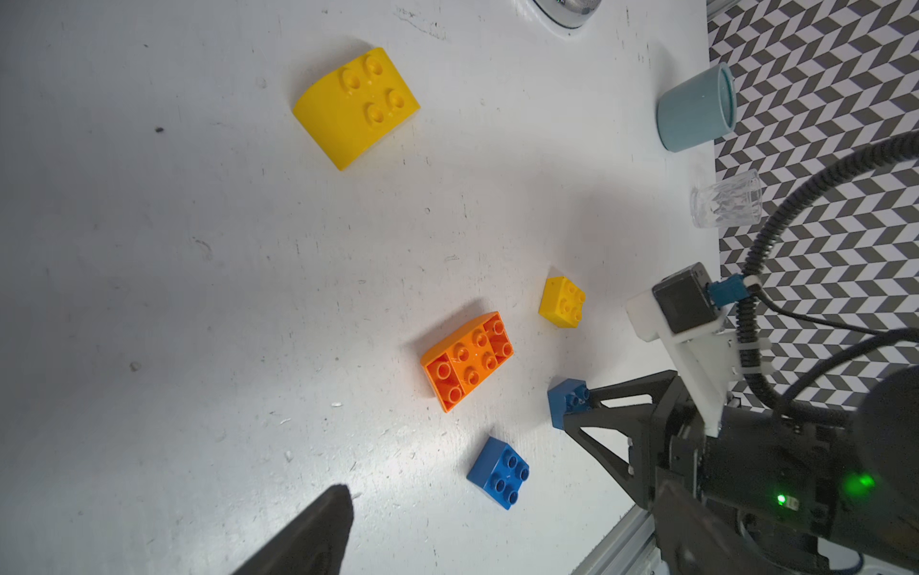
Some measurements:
How far ahead, along the approach direction, is the small yellow square near (563, 296) from the gripper fingers?
a: 1701 mm
b: 181 mm
c: 806 mm
d: 382 mm
Answer: b: 181 mm
Is the small blue brick near (499, 472) still farther away than 60 mm along the line the tool tip is pointing?
a: No
b: Yes
Answer: b: Yes
Vertical misalignment, gripper frame, to the blue connector near (729, 290): how much and which way?
Answer: Up by 14 mm.
Is the orange oblong brick near (467, 356) less than 80 mm away from the gripper tips or not?
a: No
b: Yes
Answer: a: No
gripper to the blue connector near (729, 290): go left or go right?
a: right
b: left
Answer: a: right
How much left-right adjustment before the fingers are lined up with the small yellow square near (563, 296)?
a: right by 67 mm
b: left by 67 mm
Answer: a: right by 67 mm
